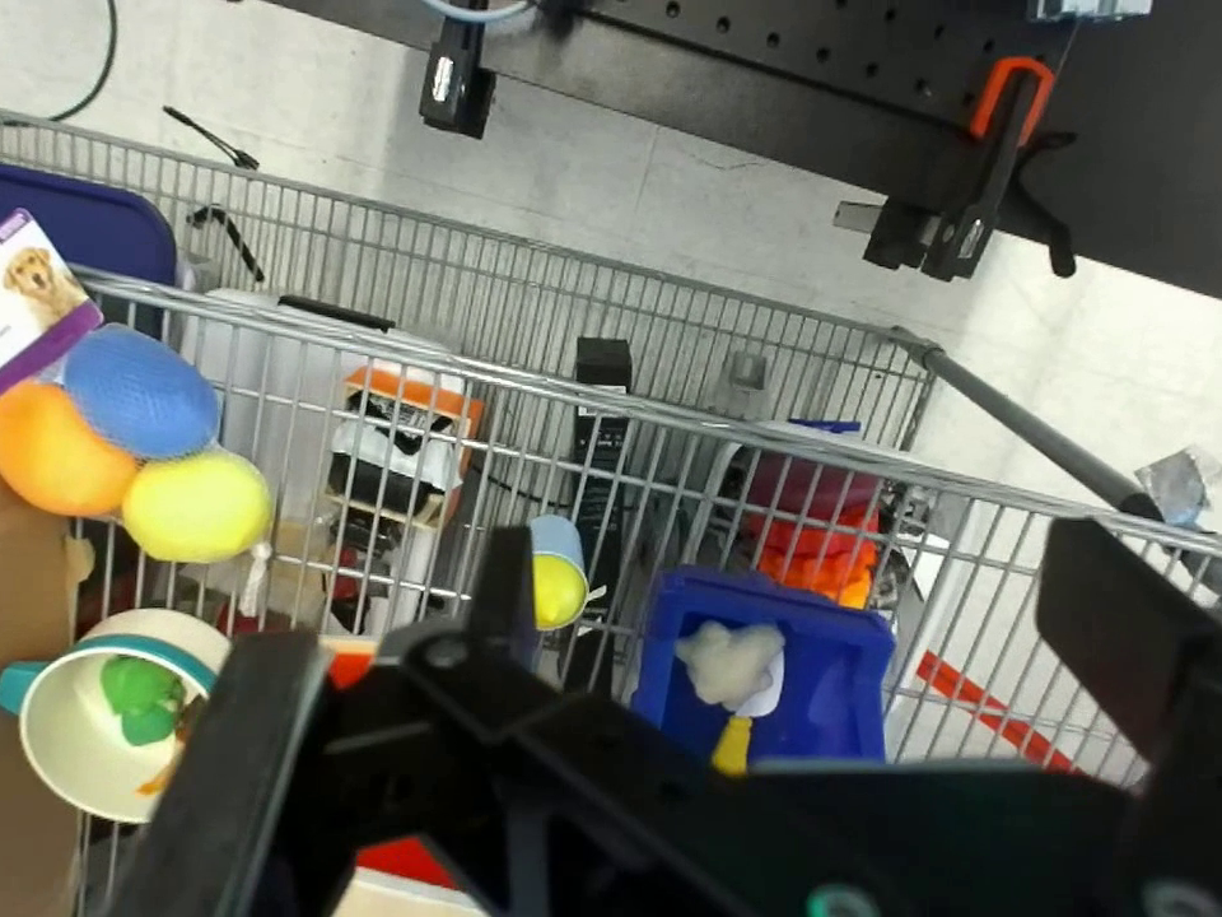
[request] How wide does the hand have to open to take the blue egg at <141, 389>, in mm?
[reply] Roughly 59 millimetres.
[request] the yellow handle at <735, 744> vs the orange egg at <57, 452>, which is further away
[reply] The yellow handle.
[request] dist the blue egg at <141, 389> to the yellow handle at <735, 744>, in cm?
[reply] Roughly 41.9 centimetres.
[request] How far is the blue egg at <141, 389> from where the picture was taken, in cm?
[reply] Roughly 50.0 centimetres.
